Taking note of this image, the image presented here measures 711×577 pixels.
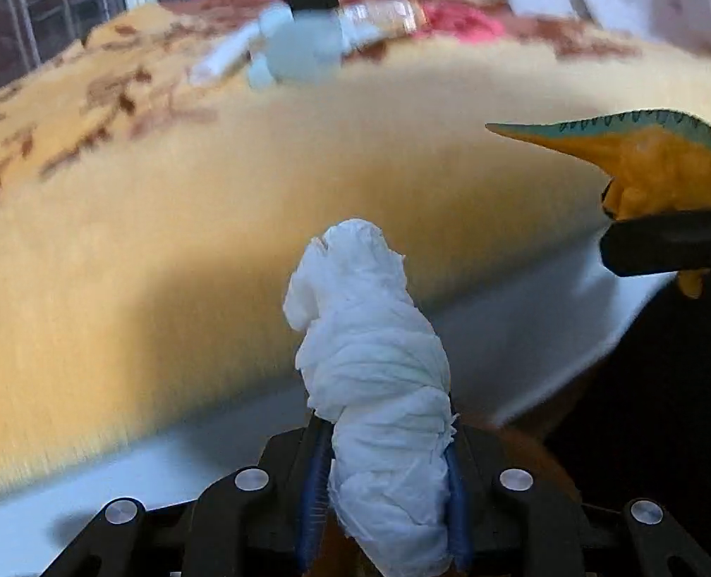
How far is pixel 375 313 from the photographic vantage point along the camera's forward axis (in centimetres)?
9.8

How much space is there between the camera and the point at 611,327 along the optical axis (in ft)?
1.745

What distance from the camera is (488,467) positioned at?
0.081m

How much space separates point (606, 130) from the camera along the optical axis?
12.0 centimetres

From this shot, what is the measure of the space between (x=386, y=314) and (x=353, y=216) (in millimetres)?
77

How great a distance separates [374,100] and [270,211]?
0.120m

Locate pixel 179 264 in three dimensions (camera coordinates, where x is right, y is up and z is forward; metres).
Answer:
(-0.066, 0.009, 0.154)

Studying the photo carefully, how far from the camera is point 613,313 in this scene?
493 mm

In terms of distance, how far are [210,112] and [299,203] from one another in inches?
6.06

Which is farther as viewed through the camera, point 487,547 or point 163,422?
point 163,422

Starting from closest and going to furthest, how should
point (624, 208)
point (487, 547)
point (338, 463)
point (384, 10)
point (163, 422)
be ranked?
point (487, 547) < point (338, 463) < point (624, 208) < point (163, 422) < point (384, 10)

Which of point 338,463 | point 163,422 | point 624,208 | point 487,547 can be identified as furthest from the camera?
point 163,422

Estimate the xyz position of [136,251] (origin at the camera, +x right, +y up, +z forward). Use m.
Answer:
(-0.088, 0.015, 0.158)

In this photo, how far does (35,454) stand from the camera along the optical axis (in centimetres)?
12.9

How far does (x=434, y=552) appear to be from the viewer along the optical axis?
0.080 m

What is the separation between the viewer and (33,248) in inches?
6.48

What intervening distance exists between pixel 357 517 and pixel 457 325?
0.757ft

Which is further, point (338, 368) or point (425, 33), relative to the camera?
point (425, 33)

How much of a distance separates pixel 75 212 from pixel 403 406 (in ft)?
0.617

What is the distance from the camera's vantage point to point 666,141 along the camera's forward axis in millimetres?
101

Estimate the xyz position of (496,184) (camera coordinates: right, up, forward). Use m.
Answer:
(0.063, 0.048, 0.186)

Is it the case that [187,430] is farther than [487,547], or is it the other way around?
[187,430]

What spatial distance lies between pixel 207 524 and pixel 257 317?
9.4 cm
